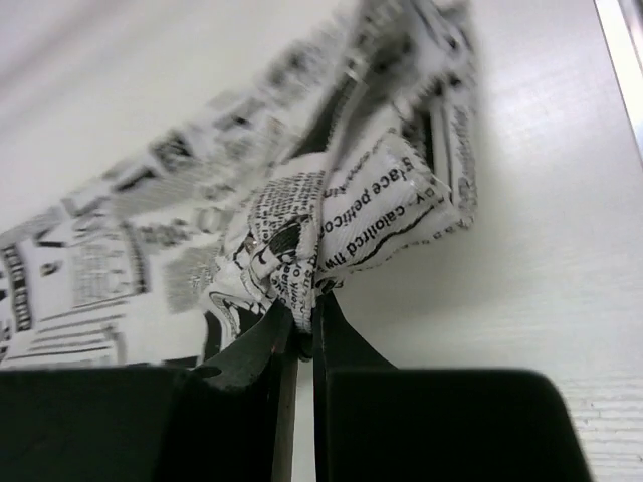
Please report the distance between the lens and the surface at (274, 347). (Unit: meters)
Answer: 0.088 m
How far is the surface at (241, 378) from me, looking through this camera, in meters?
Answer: 0.069 m
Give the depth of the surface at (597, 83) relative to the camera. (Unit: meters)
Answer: 0.192 m
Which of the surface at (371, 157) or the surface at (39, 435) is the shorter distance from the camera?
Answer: the surface at (39, 435)
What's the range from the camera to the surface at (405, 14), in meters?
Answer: 0.211 m
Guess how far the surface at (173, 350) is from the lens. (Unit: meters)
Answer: 0.300 m
